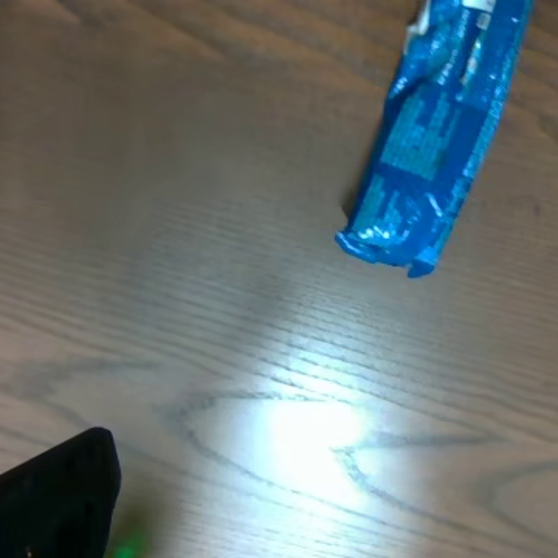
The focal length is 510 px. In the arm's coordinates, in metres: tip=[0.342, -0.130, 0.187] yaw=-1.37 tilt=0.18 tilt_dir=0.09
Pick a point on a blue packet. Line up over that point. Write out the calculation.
Blue packet: pixel (445, 103)
Going straight down, the gripper lands at: (347, 251)
Error right in the picture ≈ 0.047 m
Error up in the picture ≈ 0.074 m
Picture right, in the arm's axes = (cos(yaw), sin(yaw)) = (cos(-1.37), sin(-1.37)) = (0.199, -0.980)
Picture up, in the arm's axes = (-sin(yaw), cos(yaw)) = (0.980, 0.199)
Move = error right × picture right + error up × picture up = 0.047 × (0.199, -0.980) + 0.074 × (0.980, 0.199) = (0.082, -0.031) m
Target = tip + move = (0.342, -0.130) + (0.082, -0.031) = (0.424, -0.161) m
Distance to move = √(0.082² + (-0.031)²) = 0.088 m
Lined up to begin with (within 0.02 m)? 0.088 ≥ 0.02, so no
